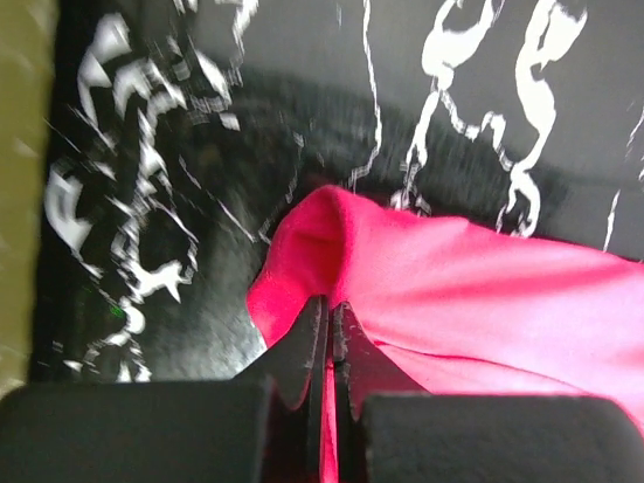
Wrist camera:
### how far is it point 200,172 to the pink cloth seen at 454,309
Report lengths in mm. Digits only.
111

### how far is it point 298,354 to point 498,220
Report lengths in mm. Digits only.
130

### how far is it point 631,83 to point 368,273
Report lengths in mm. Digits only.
143

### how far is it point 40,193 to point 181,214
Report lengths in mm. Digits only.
47

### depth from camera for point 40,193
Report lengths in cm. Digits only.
15.8

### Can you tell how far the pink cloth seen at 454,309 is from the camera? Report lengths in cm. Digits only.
18.1

